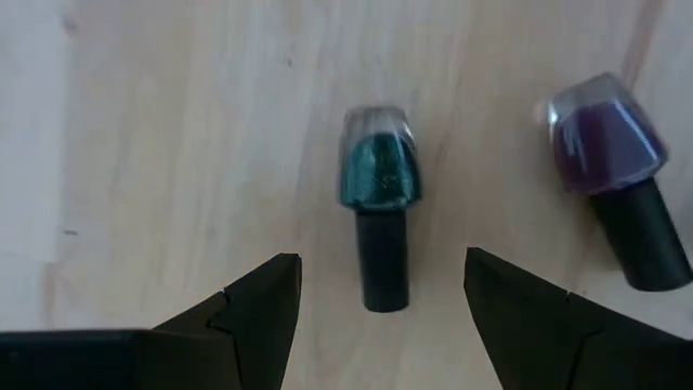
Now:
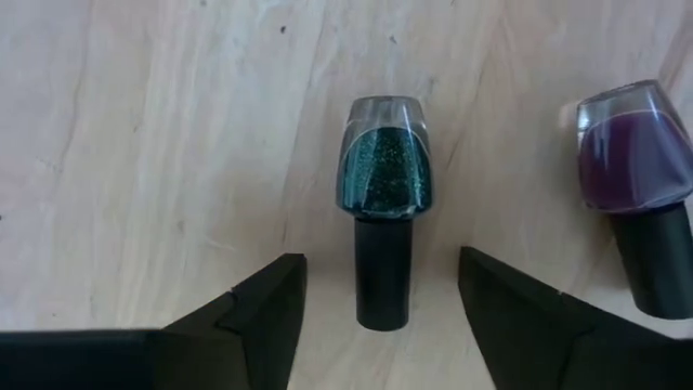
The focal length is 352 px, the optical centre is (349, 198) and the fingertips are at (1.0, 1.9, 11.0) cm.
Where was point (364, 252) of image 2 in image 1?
[365, 242]
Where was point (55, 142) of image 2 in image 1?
[111, 166]
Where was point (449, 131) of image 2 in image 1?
[435, 133]
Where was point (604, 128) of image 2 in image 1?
[573, 119]
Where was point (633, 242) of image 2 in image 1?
[614, 219]
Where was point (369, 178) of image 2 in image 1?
[364, 177]
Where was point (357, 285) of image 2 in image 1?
[362, 272]
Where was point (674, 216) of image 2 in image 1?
[647, 191]
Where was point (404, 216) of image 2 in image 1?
[397, 208]
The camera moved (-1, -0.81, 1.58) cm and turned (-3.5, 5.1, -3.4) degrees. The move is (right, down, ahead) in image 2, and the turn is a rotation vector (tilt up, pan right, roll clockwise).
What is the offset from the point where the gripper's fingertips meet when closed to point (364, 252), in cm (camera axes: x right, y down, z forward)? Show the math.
Match in image 1: (365, 242)
Lens distortion: small
Corrected for the turn = (365, 242) rotated by (3.5, -5.1, 3.4) degrees = (332, 220)
Parallax in x = 332 - 364 = -32 px
Pixels from centre = 332 - 349 = -17 px
Depth = (focal length × move right - pixels from centre × move ahead) / parallax = (352 × (-1) - (-17) × 1.58) / (-32) = (-352 - (-26.86)) / (-32) = -325.14 / (-32) = 10.2 cm
Right of the camera = (x - centre x) × depth / focal length = (364 - 349) × 10.2 / 352 = 0.4 cm
Down from the camera = (y - centre y) × depth / focal length = (252 - 198) × 10.2 / 352 = 1.6 cm
From the fingertips = (right, down, depth) - fingertips = (0.4, 1.6, 10.2) - (1.0, 1.9, 11.0) = (-0.6, -0.3, -0.8) cm
If I closed now, would that point be between the fingertips? yes
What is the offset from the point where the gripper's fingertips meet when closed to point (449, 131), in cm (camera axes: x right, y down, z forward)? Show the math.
Match in image 1: (435, 133)
Lens distortion: small
Corrected for the turn = (435, 133) rotated by (3.5, -5.1, 3.4) degrees = (408, 116)
Parallax in x = 408 - 449 = -41 px
Pixels from centre = 408 - 349 = 59 px
Depth = (focal length × move right - pixels from centre × move ahead) / parallax = (352 × (-1) - 59 × 1.58) / (-41) = (-352 - 93.22) / (-41) = -445.22 / (-41) = 10.9 cm
Right of the camera = (x - centre x) × depth / focal length = (449 - 349) × 10.9 / 352 = 3.1 cm
Down from the camera = (y - centre y) × depth / focal length = (131 - 198) × 10.9 / 352 = -2.1 cm
From the fingertips = (right, down, depth) - fingertips = (3.1, -2.1, 10.9) - (1.0, 1.9, 11.0) = (2.1, -4.0, -0.1) cm
If I closed now, would that point be between the fingertips? no
